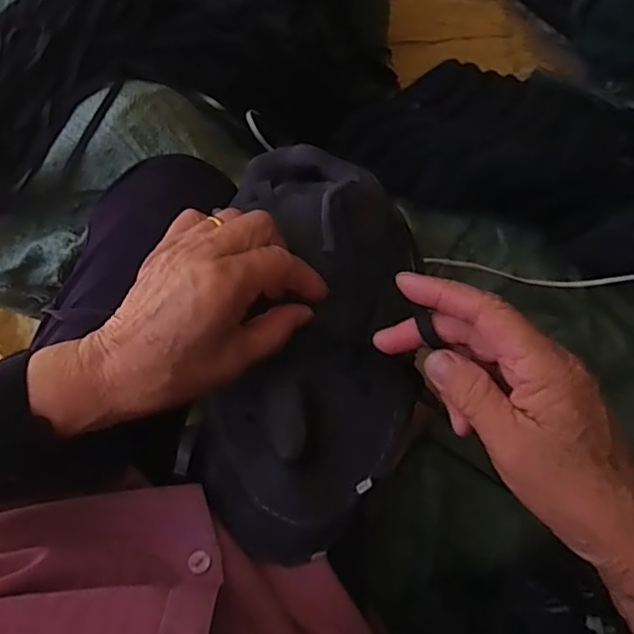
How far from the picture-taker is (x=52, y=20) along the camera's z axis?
0.51 m

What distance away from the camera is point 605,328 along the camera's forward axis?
859 mm

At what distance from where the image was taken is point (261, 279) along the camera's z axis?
31.6 centimetres

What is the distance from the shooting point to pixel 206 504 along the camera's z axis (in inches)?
14.75

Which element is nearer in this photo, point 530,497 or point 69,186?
point 530,497

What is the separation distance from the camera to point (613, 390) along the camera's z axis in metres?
0.86

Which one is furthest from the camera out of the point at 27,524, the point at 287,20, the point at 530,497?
the point at 287,20

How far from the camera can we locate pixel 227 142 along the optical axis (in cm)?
60.2

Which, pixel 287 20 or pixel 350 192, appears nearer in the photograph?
pixel 350 192

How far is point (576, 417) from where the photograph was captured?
0.27 m

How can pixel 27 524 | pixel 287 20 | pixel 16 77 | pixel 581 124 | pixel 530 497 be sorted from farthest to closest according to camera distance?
pixel 581 124
pixel 287 20
pixel 16 77
pixel 27 524
pixel 530 497

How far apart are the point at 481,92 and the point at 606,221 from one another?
0.25 m

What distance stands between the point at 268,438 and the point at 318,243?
0.12 meters

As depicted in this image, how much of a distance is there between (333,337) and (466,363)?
0.09m

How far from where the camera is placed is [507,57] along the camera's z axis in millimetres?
913

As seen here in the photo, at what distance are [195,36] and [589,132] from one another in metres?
0.54

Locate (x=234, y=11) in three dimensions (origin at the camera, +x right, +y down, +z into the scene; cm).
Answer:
(-9.0, -33.4, 58.9)

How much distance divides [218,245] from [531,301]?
0.65 m

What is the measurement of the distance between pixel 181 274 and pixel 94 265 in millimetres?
140

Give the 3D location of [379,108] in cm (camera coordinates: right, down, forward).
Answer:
(8.1, -27.4, 73.4)

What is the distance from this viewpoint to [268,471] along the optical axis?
0.35 metres

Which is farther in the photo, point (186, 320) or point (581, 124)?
point (581, 124)

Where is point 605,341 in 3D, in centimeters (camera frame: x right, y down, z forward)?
(40.1, 2.6, 85.8)
